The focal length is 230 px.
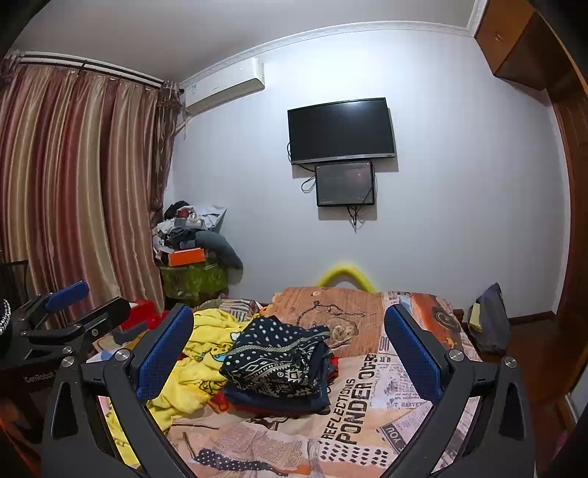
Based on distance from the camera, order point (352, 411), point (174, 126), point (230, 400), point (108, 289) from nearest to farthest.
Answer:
point (352, 411)
point (230, 400)
point (108, 289)
point (174, 126)

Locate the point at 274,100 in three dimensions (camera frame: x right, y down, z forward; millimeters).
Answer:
(-97, -1176, 1585)

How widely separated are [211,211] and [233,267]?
522mm

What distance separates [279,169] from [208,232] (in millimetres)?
745

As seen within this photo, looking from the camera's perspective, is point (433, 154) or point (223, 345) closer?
point (223, 345)

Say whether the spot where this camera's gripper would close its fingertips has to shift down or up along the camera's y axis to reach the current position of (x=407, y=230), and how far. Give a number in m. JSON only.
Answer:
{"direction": "up", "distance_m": 0.128}

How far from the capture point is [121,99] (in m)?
1.355

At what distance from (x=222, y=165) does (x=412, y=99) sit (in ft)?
5.436

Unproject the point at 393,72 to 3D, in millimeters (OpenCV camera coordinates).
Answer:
(796, -1278, 1188)

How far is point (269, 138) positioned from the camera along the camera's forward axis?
5.444ft

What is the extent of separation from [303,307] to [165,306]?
148.4cm

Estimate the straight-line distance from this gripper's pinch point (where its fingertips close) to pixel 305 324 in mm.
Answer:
651

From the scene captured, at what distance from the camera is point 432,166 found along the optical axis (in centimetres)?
124.1

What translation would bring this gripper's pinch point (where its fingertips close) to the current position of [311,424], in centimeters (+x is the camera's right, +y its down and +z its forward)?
(4.8, 32.2, 21.6)

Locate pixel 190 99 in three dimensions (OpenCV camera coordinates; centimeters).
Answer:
(-94.5, -142.1, 175.8)

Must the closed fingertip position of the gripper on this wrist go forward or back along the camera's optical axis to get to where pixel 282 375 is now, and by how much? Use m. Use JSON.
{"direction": "forward", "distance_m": 0.237}

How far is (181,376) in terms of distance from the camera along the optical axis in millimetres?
486

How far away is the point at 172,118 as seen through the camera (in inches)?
74.90

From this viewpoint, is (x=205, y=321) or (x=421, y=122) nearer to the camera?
(x=205, y=321)

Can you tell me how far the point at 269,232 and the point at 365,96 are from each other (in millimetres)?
1292

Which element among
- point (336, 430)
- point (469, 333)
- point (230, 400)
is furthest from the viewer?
point (469, 333)

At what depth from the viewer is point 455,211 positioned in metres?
1.226

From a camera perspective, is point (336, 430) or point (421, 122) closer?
point (336, 430)

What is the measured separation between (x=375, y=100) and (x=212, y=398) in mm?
1777

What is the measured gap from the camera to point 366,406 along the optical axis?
367 mm

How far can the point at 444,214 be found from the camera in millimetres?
1265

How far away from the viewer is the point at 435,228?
130.6 centimetres
